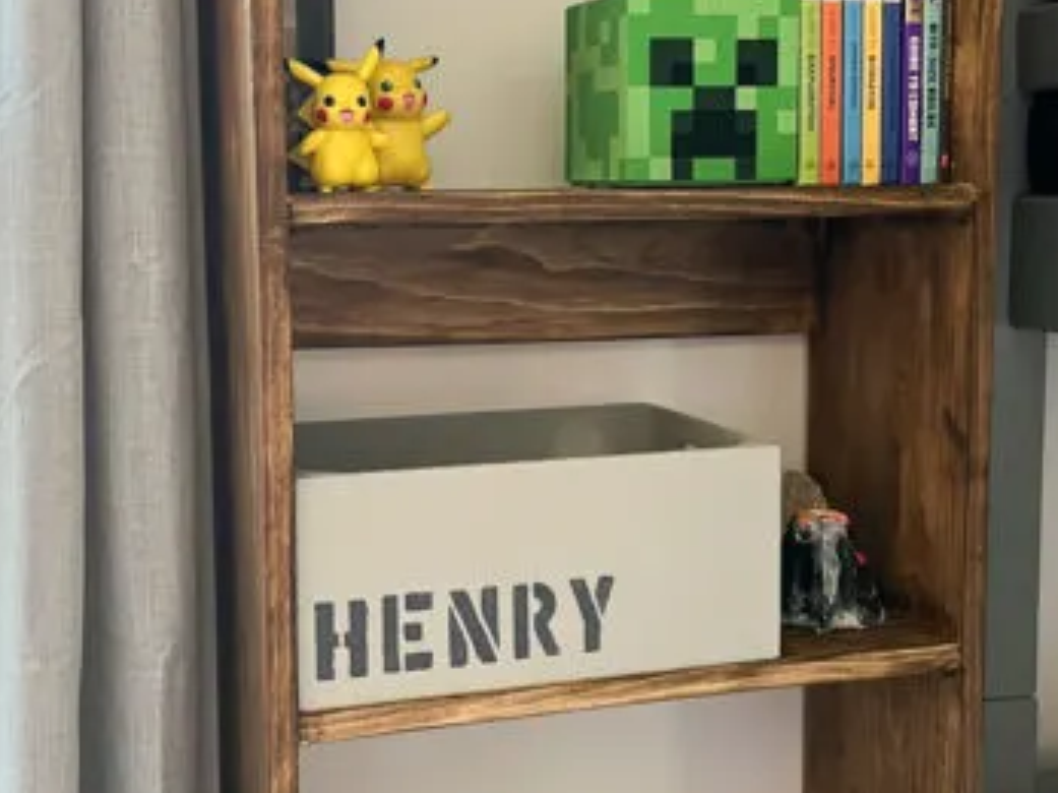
- the white storage bin z-depth (cm): 145
- lens-to-minecraft creeper tissue box at <684, 89> distance (cm): 147
- sensor-to-spot at pixel <718, 248> distance (cm): 171
- the spot at pixel <507, 663> depth estimate (cm): 145
- depth reading for the spot at pixel <818, 132> (cm): 150
- viewer distance to the spot at pixel <623, 623> (cm): 147
- straight-line distance the white storage bin at <529, 550> to the minecraft creeper tissue box at <684, 89> (cm): 29
